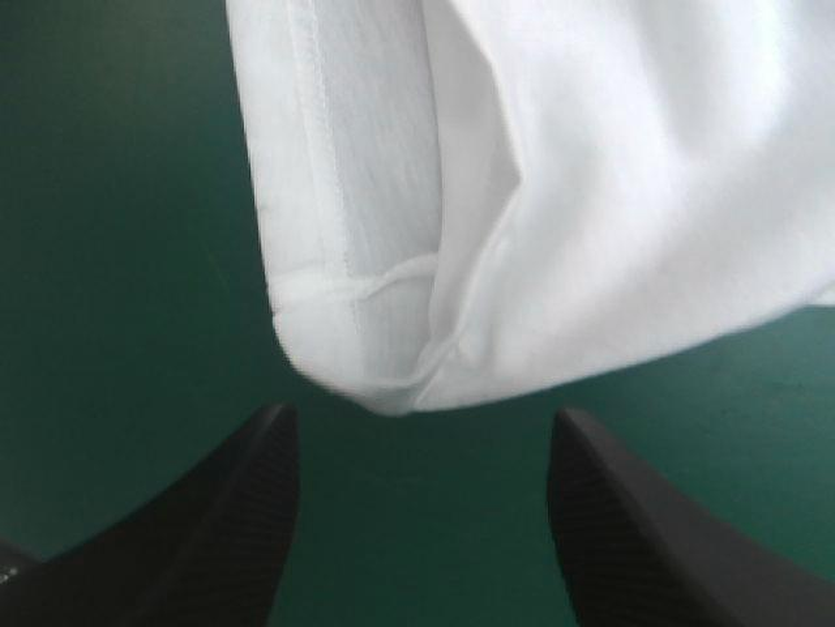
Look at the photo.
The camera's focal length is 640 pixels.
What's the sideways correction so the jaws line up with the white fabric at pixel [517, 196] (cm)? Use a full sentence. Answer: With respect to the gripper tips, the lateral displacement of the white fabric at pixel [517, 196] is 2.0 cm right.
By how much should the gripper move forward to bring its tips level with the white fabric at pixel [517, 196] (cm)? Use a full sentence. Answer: Looking down the gripper's axis, the fingertips are behind the white fabric at pixel [517, 196] by 3.1 cm.
